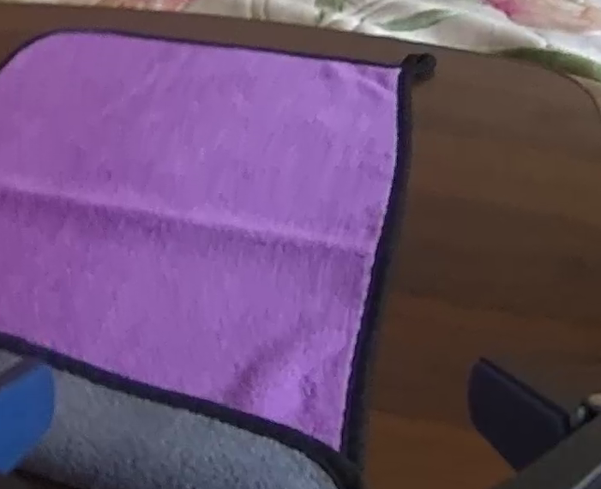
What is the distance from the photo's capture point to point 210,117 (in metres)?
0.370

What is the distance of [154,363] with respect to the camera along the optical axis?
0.819 ft

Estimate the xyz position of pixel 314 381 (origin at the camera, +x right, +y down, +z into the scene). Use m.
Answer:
(0.006, 0.054, 0.249)

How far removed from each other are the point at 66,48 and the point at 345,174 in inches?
9.31

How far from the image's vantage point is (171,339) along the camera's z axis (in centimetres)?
25.8

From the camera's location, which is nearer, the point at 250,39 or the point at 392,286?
the point at 392,286

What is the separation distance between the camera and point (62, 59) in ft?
1.358

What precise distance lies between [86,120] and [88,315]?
149 mm

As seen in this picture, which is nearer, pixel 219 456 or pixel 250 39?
pixel 219 456

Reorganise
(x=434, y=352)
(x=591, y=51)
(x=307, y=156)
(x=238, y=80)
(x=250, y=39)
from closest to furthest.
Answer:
(x=434, y=352) → (x=307, y=156) → (x=238, y=80) → (x=250, y=39) → (x=591, y=51)

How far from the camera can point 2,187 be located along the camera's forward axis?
0.314 meters

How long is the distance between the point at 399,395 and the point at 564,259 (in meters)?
0.125

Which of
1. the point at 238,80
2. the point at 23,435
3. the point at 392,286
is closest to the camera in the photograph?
the point at 23,435

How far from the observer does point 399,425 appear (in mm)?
240

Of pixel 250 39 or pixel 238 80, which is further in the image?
pixel 250 39

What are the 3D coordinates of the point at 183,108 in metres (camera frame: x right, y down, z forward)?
(-0.070, -0.082, 0.375)

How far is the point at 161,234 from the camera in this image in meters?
0.298

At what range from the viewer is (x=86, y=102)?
1.231 feet

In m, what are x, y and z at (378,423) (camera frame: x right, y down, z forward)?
(0.031, 0.070, 0.240)

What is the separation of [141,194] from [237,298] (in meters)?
0.084

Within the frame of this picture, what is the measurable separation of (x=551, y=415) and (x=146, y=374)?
18.2 cm

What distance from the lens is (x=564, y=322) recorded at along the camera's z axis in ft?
0.918

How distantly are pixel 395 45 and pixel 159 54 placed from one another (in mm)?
174
